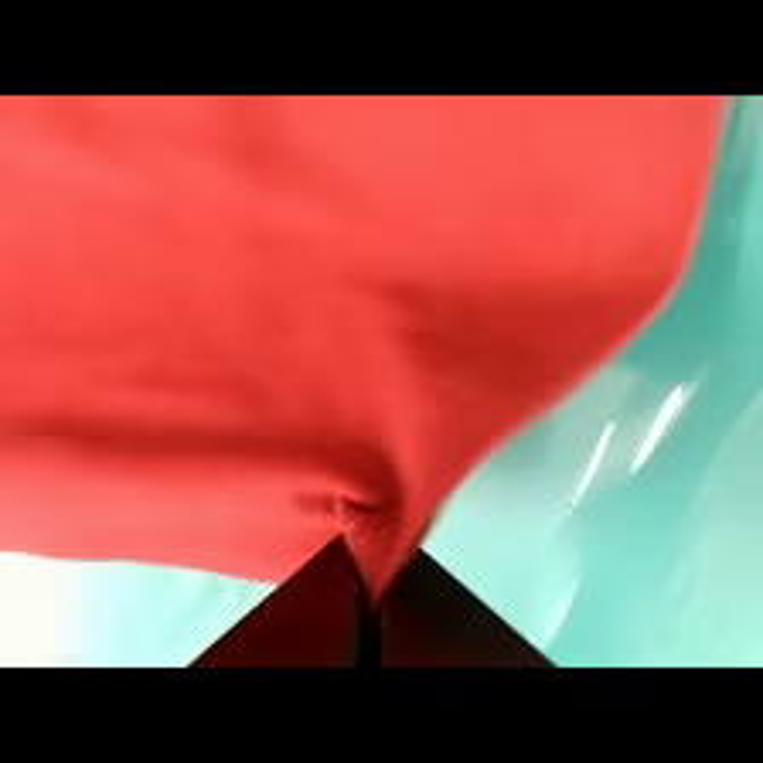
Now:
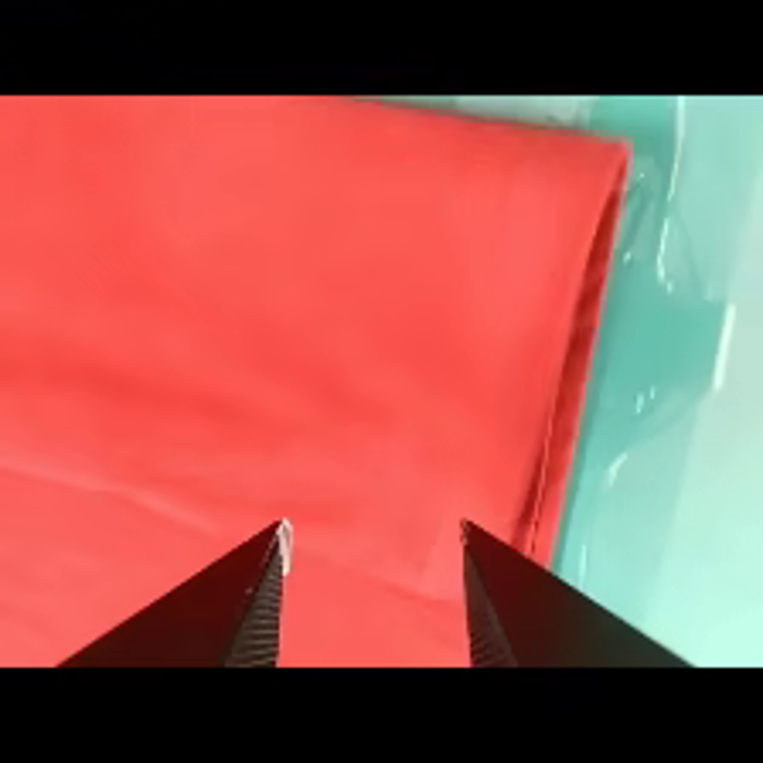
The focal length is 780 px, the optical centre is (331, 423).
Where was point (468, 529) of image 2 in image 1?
on the gripper
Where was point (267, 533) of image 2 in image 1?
on the gripper
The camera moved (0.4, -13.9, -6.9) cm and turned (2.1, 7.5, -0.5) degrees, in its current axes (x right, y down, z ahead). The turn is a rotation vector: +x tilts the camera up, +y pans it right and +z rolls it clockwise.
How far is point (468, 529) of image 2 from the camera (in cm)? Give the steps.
Same point in image 1: it moves with the camera, so can't triangulate
Depth by eye: about 16.1 cm
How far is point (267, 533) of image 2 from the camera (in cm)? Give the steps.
Same point in image 1: it moves with the camera, so can't triangulate
Depth by eye: about 16.0 cm
